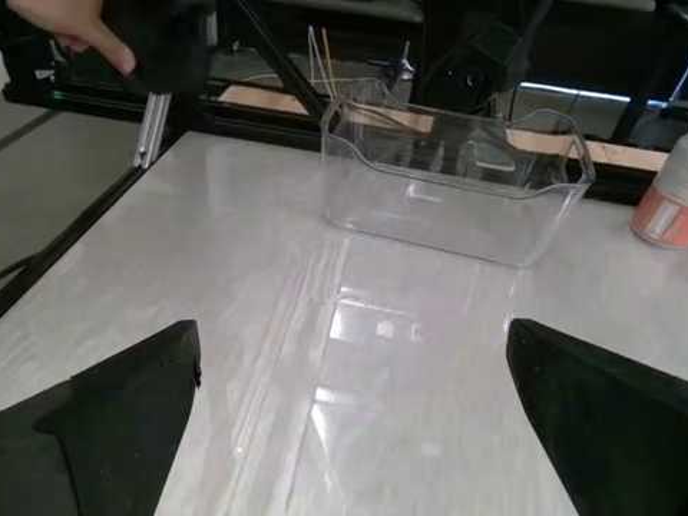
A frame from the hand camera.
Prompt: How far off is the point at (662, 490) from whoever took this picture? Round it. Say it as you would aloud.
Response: Seven centimetres

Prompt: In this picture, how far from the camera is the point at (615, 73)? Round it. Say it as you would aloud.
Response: Two hundred fifty-one centimetres

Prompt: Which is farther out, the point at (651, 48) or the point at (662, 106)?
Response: The point at (662, 106)

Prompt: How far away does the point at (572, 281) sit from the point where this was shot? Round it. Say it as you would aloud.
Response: Forty-seven centimetres

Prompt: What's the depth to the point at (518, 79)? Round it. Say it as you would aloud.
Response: Fifty-two centimetres

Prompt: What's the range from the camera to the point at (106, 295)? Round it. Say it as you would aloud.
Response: Thirty-nine centimetres

